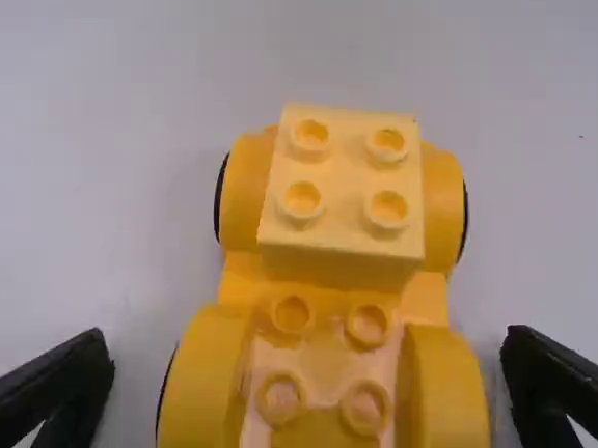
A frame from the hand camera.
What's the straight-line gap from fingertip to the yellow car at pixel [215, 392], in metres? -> The gap is 0.032 m.
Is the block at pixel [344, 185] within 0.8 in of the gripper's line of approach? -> No.
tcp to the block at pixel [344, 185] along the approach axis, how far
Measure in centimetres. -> The block at pixel [344, 185] is 0.6 cm ahead.
